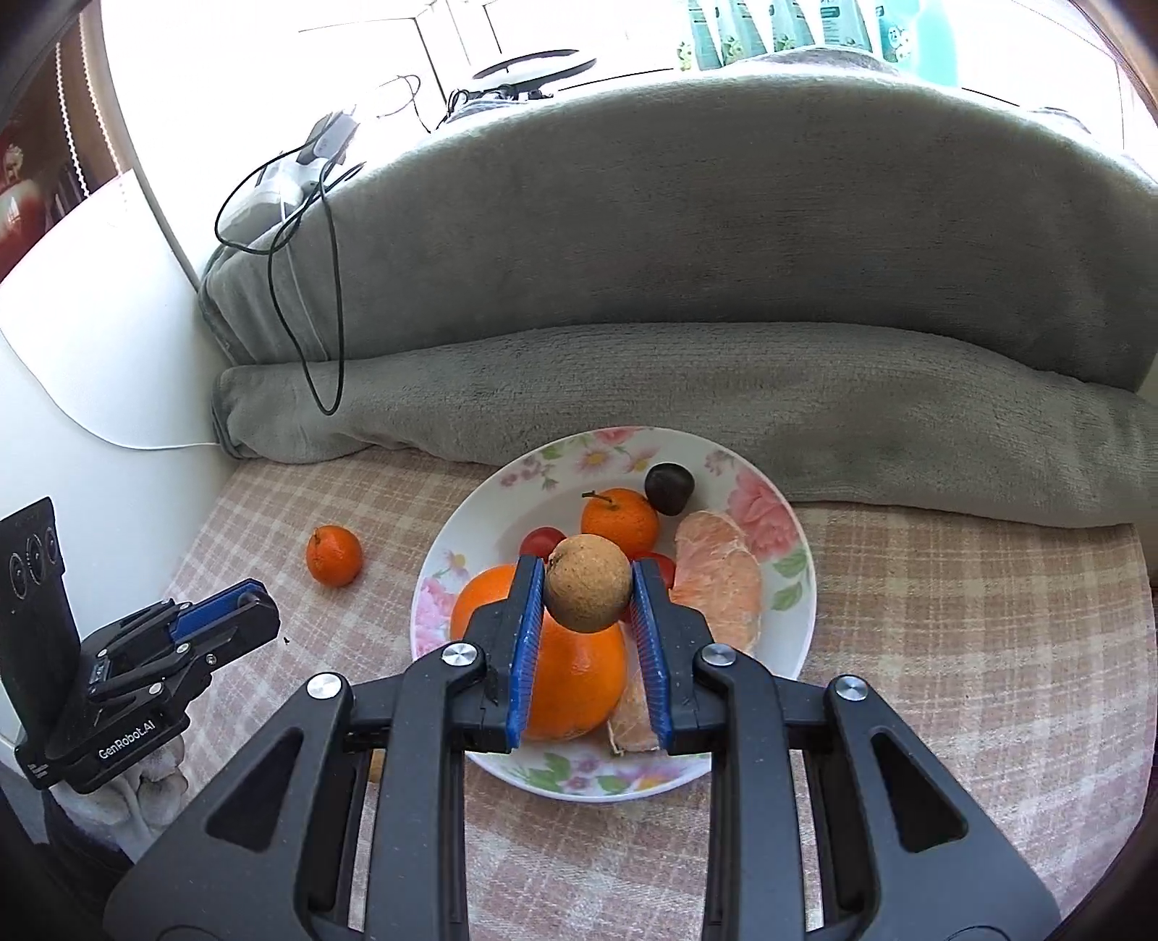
Suppose one were moved onto the camera's line of sight to the other, both keeping their distances. Which of the small brown round fruit near 588,594 or the dark plum would be blocked?
The dark plum.
Someone facing the camera is told to glance toward the plate near 786,540. With 12 o'clock straight ahead, should they glance nearer 9 o'clock or 3 o'clock?
9 o'clock.
